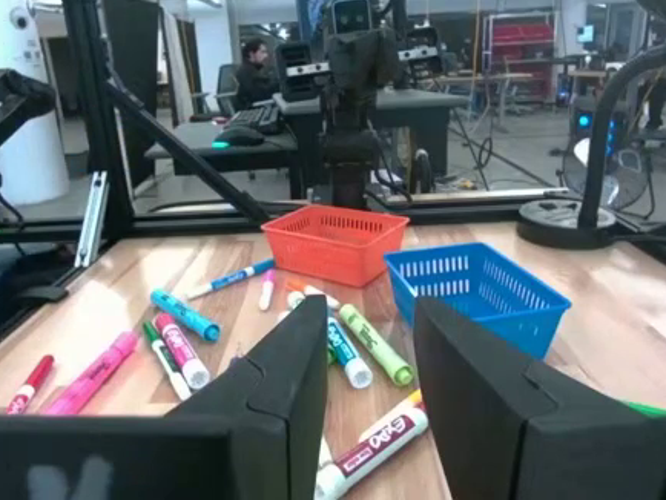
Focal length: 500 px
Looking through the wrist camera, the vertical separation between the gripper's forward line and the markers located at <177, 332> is 19 centimeters down.
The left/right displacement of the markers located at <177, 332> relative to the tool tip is 15 centimeters left.
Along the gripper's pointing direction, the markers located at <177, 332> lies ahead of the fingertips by 30 centimeters.
